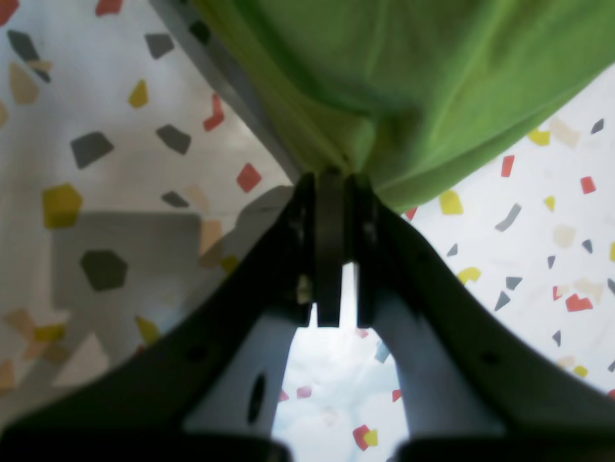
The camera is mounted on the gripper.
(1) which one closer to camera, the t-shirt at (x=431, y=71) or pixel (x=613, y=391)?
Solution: Of pixel (x=613, y=391) and the t-shirt at (x=431, y=71), the one nearer the lens is the t-shirt at (x=431, y=71).
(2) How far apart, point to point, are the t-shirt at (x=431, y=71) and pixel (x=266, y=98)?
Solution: A string stretched from the t-shirt at (x=431, y=71) to pixel (x=266, y=98) would measure 5.6 centimeters.
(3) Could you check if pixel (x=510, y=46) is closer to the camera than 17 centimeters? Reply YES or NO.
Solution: YES.
